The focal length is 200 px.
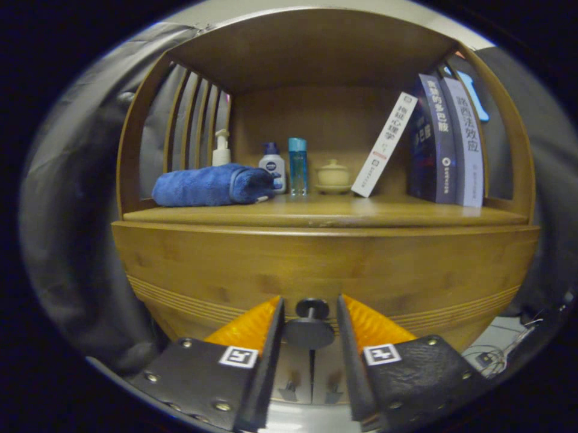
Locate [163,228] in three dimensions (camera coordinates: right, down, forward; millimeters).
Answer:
(-132, 13, 176)

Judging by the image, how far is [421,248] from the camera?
13.0cm

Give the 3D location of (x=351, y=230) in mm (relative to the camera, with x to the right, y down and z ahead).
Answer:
(48, 12, 146)

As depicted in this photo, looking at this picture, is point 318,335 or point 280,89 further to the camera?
point 280,89

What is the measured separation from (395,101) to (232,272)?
0.601m

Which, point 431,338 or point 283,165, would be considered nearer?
point 431,338

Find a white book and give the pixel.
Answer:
(385, 144)

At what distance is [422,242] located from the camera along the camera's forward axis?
0.130m

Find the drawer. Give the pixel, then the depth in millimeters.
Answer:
(320, 264), 148 millimeters

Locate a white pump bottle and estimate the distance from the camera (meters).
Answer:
[221,150], 0.429 meters

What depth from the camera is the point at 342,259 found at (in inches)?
5.67

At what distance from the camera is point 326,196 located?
34.4 centimetres

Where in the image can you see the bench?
[344,211]

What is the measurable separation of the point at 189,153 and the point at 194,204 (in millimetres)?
186

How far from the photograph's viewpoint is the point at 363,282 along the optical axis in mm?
144

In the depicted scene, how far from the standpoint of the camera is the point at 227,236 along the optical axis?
0.160 m

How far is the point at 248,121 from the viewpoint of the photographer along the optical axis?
50.5cm

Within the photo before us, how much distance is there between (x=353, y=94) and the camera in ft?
1.408

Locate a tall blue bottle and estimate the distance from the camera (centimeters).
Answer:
(297, 166), 41.5 centimeters

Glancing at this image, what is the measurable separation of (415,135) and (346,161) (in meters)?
0.194

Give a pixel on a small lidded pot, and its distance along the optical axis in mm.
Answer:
[333, 175], 382 mm

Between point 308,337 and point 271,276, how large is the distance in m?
0.067

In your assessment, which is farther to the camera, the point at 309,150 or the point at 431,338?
the point at 309,150
